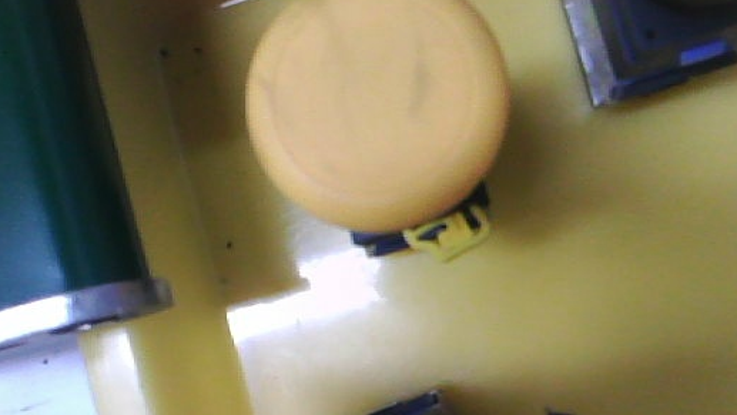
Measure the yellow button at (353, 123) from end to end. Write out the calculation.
Physical size: about 3.9 cm
Opposite edges: (284, 193), (471, 7)
Size in the image = sqrt((471 - 284)^2 + (193 - 7)^2) = 264 px
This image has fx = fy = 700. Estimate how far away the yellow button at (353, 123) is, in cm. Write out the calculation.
Distance = focal length * physical size / size in the image = 700 * 3.9 / 264 = 10.3 cm
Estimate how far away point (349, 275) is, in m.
0.180
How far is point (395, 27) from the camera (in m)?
0.103
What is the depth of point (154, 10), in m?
0.175
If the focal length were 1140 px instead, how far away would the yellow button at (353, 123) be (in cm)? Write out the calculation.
Distance = focal length * physical size / size in the image = 1140 * 3.9 / 264 = 16.8 cm
